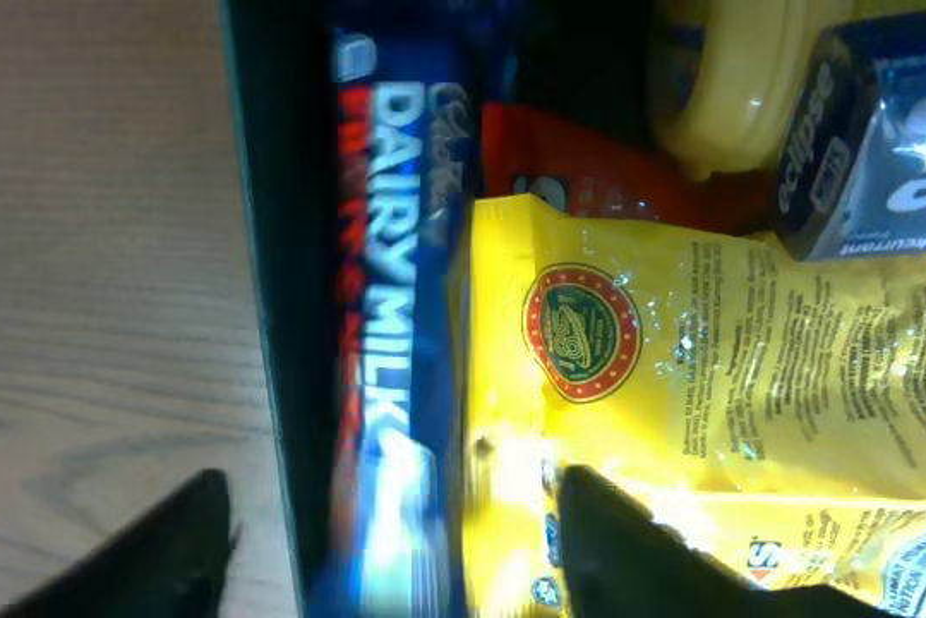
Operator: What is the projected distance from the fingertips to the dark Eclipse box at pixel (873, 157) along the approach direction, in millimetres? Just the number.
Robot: 16
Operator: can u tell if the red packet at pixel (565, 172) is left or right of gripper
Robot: right
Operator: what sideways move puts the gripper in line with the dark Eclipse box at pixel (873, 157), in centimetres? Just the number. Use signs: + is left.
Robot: -7.6
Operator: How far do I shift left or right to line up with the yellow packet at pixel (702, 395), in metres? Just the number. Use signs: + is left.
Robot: -0.062
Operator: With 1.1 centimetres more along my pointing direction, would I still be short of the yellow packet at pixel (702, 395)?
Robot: yes
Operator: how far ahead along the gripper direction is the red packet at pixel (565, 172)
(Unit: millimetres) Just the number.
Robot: 70
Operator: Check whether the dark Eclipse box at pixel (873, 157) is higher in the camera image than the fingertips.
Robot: yes
